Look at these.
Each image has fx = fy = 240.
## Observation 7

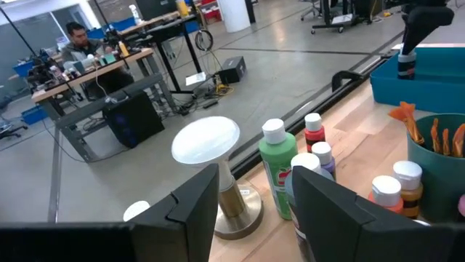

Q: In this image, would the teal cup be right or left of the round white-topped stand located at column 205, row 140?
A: right
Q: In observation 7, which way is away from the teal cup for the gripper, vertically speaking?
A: up
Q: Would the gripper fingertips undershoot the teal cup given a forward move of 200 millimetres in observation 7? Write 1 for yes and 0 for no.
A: 0
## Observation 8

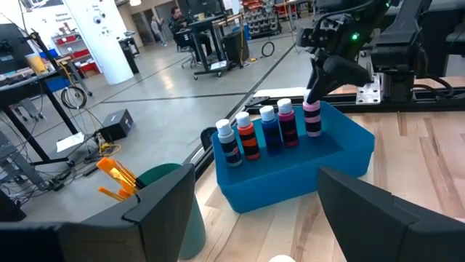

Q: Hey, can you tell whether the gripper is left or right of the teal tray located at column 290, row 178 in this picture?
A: left
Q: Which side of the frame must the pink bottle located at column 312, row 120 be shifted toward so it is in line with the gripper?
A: left
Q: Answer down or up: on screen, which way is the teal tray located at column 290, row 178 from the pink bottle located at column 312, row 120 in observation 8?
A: down
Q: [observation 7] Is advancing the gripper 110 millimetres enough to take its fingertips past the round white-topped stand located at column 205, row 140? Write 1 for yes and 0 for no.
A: 0
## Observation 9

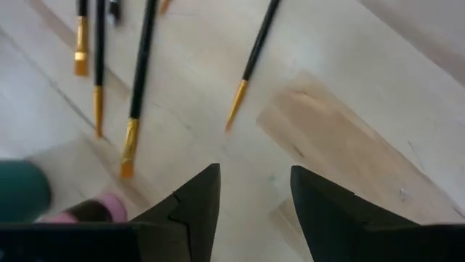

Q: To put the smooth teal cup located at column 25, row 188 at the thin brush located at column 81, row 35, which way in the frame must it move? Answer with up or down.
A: up
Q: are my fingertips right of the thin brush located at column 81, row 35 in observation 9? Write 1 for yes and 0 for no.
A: 1
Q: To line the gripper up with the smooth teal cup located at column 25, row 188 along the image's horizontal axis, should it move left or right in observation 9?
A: left
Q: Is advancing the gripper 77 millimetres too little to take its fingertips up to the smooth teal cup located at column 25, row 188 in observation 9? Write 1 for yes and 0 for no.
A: 0
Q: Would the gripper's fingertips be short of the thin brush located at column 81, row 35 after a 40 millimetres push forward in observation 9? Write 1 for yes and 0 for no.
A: 1
